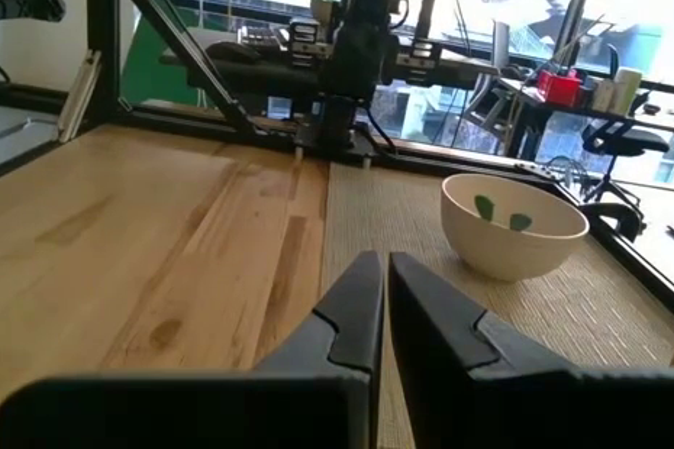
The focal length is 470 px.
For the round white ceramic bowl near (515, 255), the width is 12.7 cm.
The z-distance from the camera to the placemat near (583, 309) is 46.3 cm.
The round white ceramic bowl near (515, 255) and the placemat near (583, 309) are 10.0 cm apart.
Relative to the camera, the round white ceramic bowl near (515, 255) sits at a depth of 43.7 cm.
